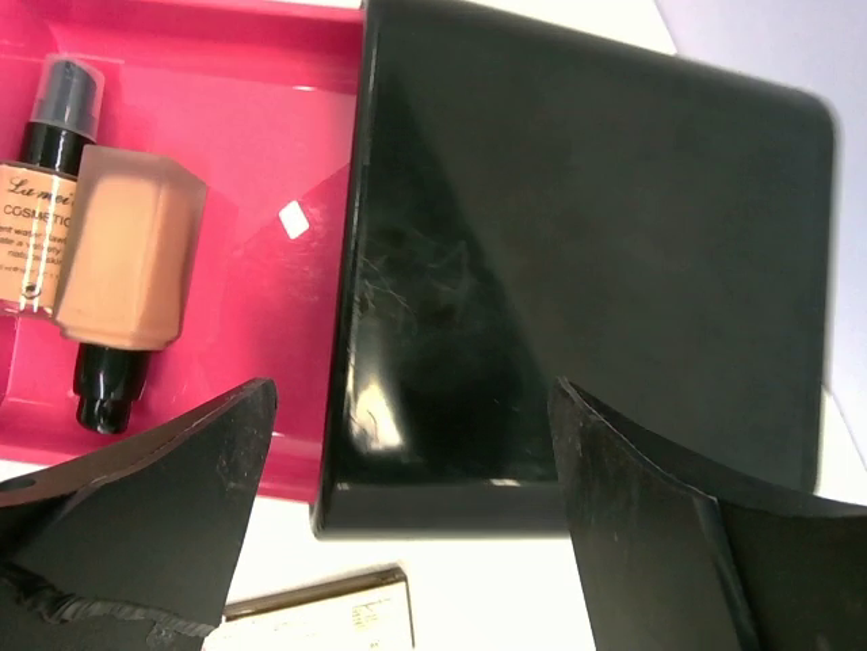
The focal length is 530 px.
Q1. Can you tell how far the tan bottle @ 140,204 is from the camera?
A1. 185 mm

Q2. I'm curious how long the tan bottle @ 140,204 is.
A2. 100 mm

